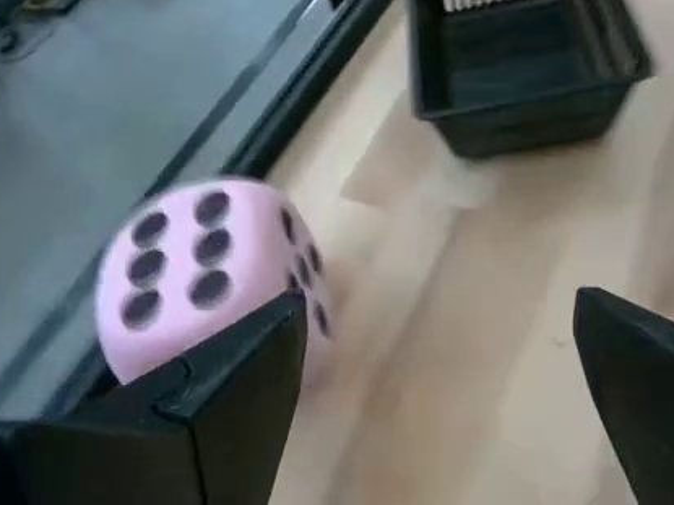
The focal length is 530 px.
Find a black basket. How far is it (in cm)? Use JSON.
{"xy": [523, 33], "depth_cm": 33.7}
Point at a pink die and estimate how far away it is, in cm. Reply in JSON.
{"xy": [205, 286], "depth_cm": 19.9}
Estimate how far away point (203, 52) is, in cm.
197.8
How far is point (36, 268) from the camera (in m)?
1.620
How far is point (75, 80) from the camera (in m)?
2.129
